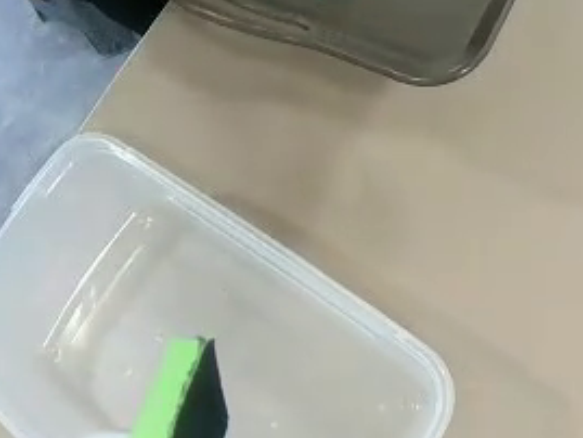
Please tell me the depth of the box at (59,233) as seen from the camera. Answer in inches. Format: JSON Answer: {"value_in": 22.8}
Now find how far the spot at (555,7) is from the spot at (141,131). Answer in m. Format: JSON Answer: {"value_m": 0.360}
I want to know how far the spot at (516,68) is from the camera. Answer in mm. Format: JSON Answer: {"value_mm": 588}
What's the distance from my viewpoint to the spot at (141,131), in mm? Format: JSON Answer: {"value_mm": 651}
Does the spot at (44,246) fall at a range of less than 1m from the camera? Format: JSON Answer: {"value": true}
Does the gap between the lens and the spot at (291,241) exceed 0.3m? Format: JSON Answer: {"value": true}
